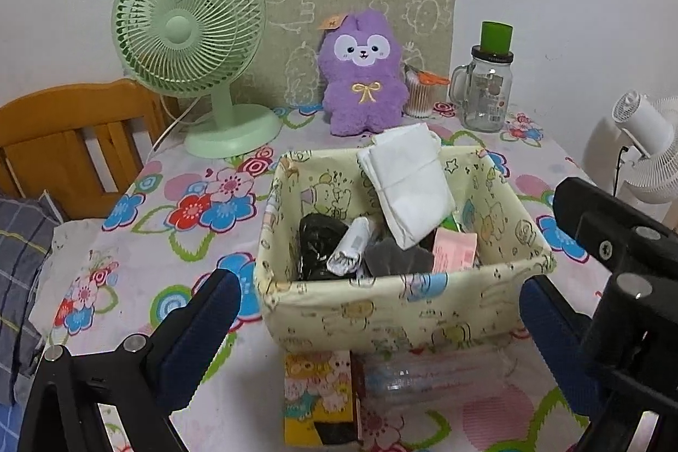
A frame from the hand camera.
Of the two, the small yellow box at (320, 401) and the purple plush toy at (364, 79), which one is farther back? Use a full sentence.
As for the small yellow box at (320, 401) and the purple plush toy at (364, 79), the farther away is the purple plush toy.
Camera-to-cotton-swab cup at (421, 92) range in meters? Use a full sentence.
Relative to the camera, the cotton-swab cup at (421, 92) sits at a depth of 0.575 m.
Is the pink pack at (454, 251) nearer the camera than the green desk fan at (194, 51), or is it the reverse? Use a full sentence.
Weighing the pink pack at (454, 251) against the green desk fan at (194, 51) for camera distance, the nearer is the pink pack.
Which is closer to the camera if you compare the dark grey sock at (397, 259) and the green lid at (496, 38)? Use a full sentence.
Of the dark grey sock at (397, 259) and the green lid at (496, 38), nearest the camera position is the dark grey sock.
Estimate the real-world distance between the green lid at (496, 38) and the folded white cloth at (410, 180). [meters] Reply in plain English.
Straight-line distance, the green lid at (496, 38) to the folded white cloth at (410, 180): 0.349 m.
